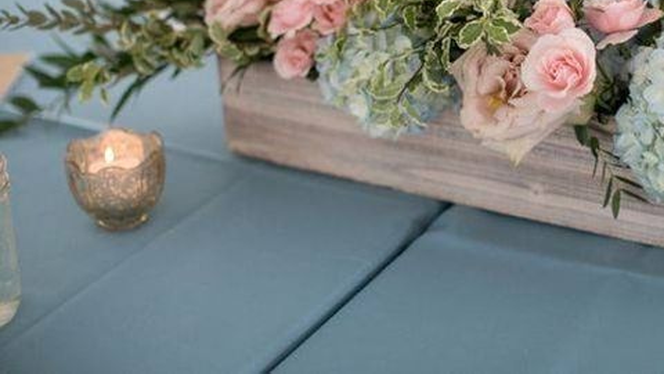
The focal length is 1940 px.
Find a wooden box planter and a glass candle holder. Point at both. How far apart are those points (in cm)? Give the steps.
Wooden box planter: at (524, 184), depth ≈ 151.1 cm
Glass candle holder: at (116, 176), depth ≈ 151.5 cm
Difference in the image plane ≈ 31.9 cm
Depth difference = 151.5 - 151.1 = 0.4 cm
Total distance = sqrt(difference in the image plane^2 + depth difference^2) = sqrt(31.9^2 + 0.4^2) = 31.9 cm
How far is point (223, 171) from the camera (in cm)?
162.8
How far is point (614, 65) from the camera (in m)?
1.435
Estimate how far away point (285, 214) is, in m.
1.555
